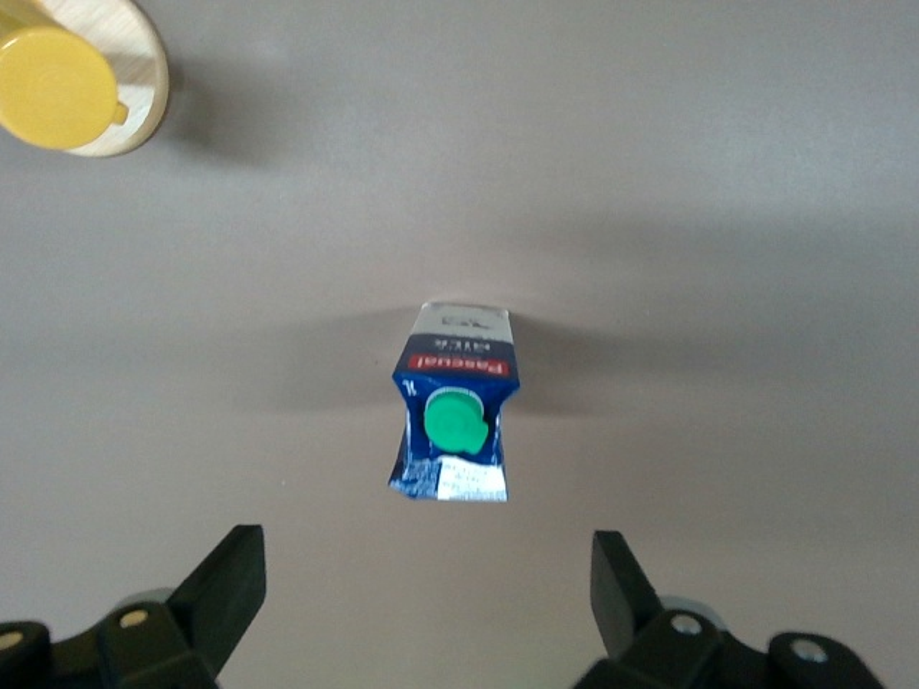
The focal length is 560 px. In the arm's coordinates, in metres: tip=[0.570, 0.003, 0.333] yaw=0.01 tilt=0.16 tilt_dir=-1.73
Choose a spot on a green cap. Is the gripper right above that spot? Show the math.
Green cap: pixel (454, 424)
Spot straight below the gripper: (451, 403)
Error right in the picture ≈ 0.002 m
Error up in the picture ≈ -0.012 m
Picture right, in the arm's axes = (cos(yaw), sin(yaw)) = (cos(0.01), sin(0.01)) = (1.000, 0.010)
Picture up, in the arm's axes = (-sin(yaw), cos(yaw)) = (-0.010, 1.000)
Move = error right × picture right + error up × picture up = 0.002 × (1.000, 0.010) + (-0.012) × (-0.010, 1.000) = (0.002, -0.012) m
Target = tip + move = (0.570, 0.003) + (0.002, -0.012) = (0.572, -0.009) m
Distance to move = √(0.002² + (-0.012)²) = 0.012 m
Lined up (within 0.02 m)? 0.012 < 0.02, so yes
